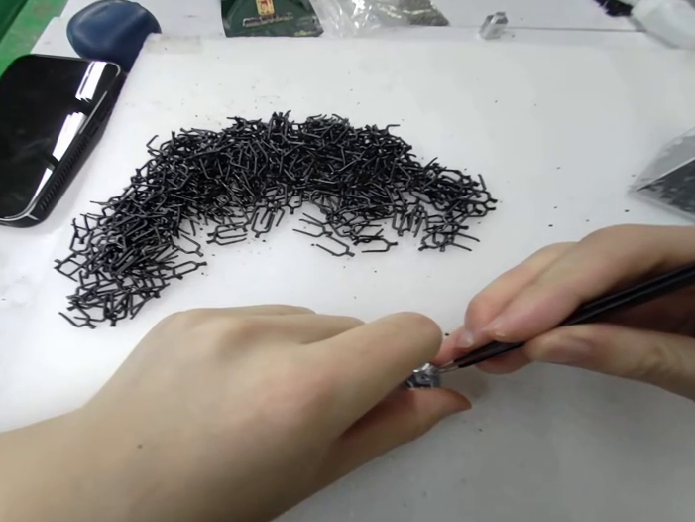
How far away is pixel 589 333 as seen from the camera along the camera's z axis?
9.7 cm

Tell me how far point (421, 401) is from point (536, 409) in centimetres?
5.7

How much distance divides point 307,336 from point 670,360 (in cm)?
9.6

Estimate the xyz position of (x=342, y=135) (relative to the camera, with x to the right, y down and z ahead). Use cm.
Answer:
(-0.5, -8.6, 18.2)

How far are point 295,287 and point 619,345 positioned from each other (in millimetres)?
110

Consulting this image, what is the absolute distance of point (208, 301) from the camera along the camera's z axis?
134 mm

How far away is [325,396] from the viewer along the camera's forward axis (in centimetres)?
5.8

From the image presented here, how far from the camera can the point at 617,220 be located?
190mm

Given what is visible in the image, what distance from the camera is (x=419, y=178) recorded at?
0.599 feet

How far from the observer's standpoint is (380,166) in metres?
0.179

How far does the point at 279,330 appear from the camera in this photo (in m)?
0.077

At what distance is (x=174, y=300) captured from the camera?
0.431 ft

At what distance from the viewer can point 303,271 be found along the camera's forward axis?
0.149 meters

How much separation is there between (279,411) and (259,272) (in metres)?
0.101

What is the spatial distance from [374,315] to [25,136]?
9.91 inches

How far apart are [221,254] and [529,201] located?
162mm

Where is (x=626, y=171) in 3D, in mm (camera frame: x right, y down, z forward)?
(146, -61, 209)

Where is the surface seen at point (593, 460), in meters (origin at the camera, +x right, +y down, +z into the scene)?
(0.093, 0.102, 0.125)
